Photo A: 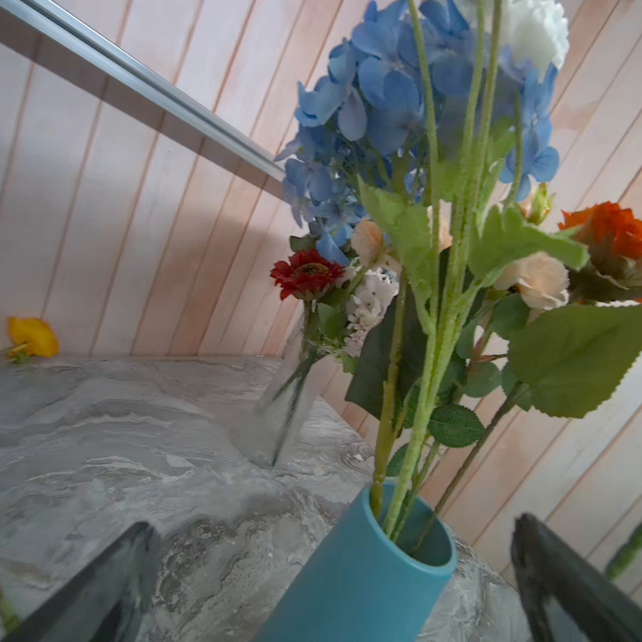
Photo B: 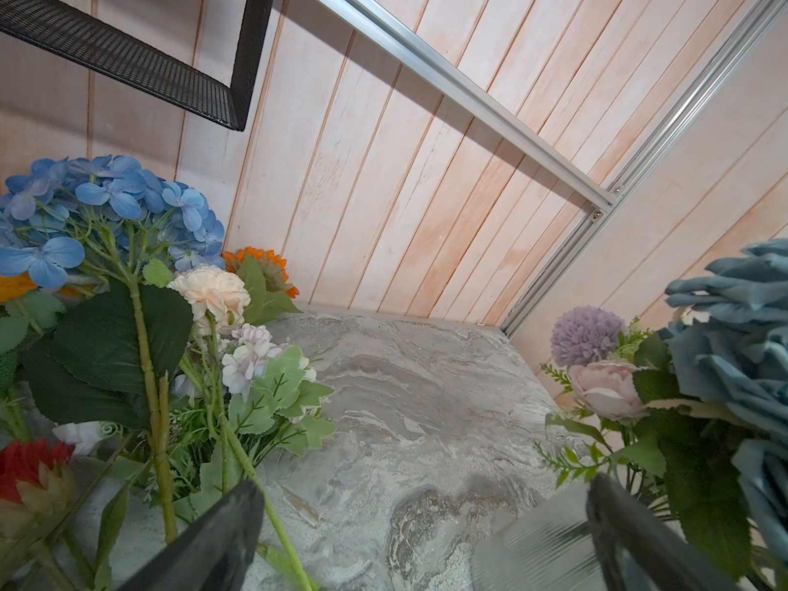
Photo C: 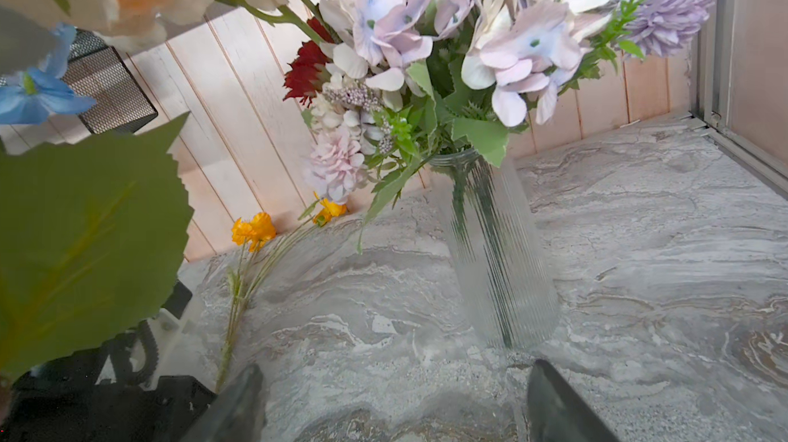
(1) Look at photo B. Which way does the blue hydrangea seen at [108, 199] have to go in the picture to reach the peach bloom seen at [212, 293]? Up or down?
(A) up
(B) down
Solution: (B) down
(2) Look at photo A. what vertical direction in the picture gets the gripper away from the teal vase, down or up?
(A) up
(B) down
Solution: (A) up
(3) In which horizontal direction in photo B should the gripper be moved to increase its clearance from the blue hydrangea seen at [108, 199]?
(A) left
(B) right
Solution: (B) right
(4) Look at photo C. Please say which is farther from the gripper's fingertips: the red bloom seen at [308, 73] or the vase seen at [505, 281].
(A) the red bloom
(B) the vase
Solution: (B) the vase
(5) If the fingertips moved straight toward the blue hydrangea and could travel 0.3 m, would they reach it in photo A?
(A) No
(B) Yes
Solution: (B) Yes
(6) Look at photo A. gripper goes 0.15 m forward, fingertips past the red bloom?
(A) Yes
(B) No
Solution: (B) No
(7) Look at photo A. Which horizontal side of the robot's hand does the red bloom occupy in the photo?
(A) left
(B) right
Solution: (A) left
